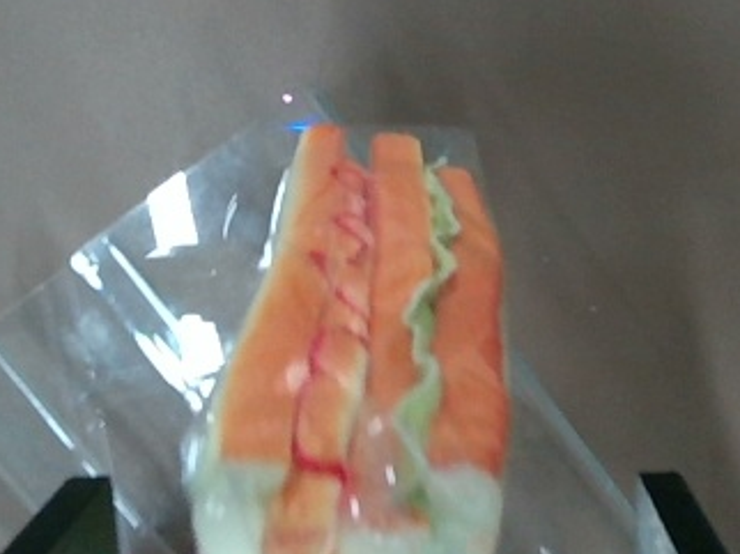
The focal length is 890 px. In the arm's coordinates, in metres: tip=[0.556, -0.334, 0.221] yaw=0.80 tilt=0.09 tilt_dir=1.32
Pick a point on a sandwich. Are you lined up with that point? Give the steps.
Sandwich: at (357, 428)
Spot straight below the gripper: (384, 482)
Gap right in the image ≈ -0.004 m
Gap up in the image ≈ 0.016 m
Image right, in the arm's axes = (cos(yaw), sin(yaw)) = (cos(0.80), sin(0.80)) = (0.697, 0.717)
Image up, in the arm's axes = (-sin(yaw), cos(yaw)) = (-0.717, 0.697)
Move = gap right × image right + gap up × image up = -0.004 × (0.697, 0.717) + 0.016 × (-0.717, 0.697) = (-0.014, 0.008) m
Goal = tip + move = (0.556, -0.334) + (-0.014, 0.008) = (0.542, -0.326) m
Distance to move = √((-0.014)² + 0.008²) = 0.016 m
Lined up (within 0.02 m)? 0.016 < 0.02, so yes
